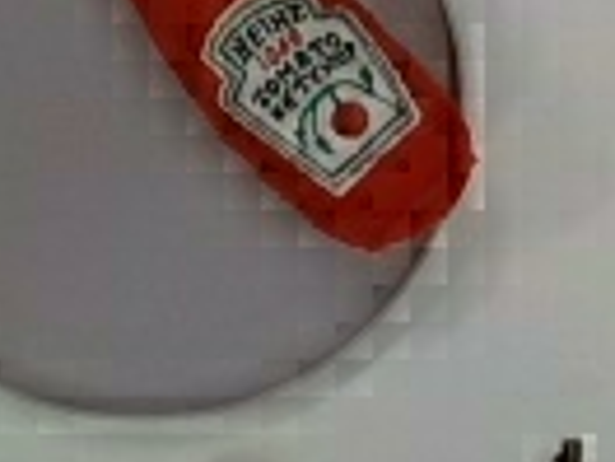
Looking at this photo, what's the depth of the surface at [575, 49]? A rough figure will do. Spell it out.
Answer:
twenty-two inches
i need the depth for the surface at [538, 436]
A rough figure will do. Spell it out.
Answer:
twenty-two inches
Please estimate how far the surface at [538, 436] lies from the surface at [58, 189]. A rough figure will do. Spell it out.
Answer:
eight inches
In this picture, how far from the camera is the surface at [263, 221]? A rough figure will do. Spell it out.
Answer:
twenty-two inches
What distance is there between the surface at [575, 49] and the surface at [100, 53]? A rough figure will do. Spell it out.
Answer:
seven inches
